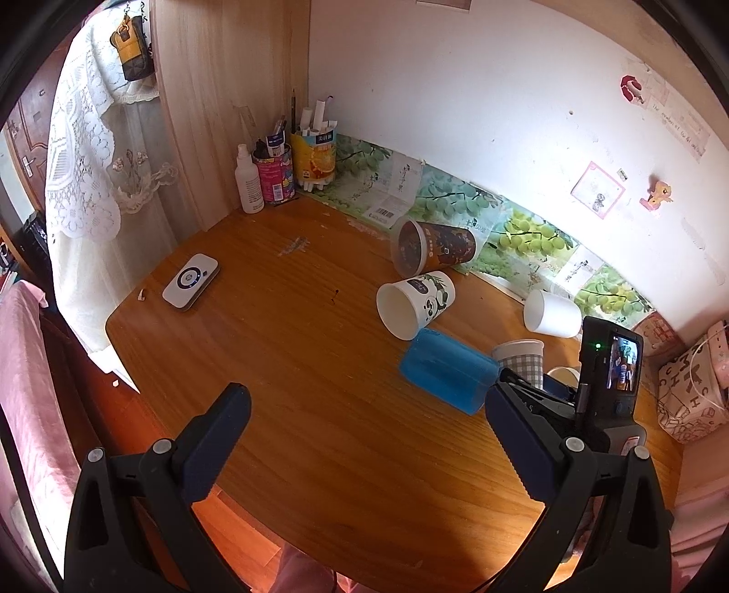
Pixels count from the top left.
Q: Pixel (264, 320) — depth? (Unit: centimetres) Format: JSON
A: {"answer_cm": 35.2}
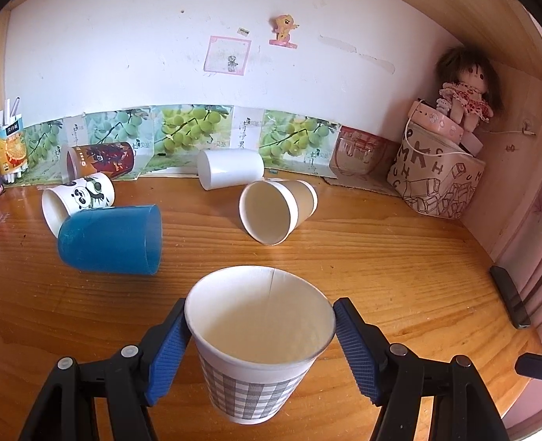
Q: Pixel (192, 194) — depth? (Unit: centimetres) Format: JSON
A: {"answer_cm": 33.6}
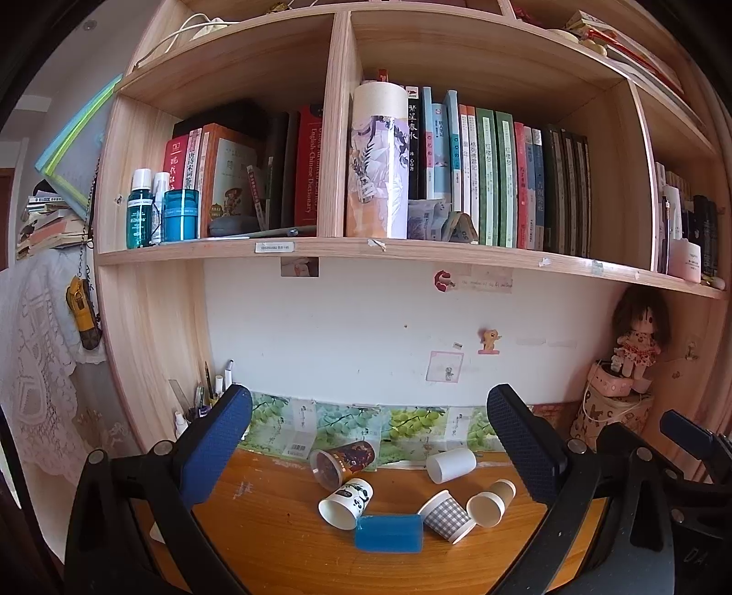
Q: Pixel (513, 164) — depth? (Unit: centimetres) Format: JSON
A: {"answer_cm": 33.0}
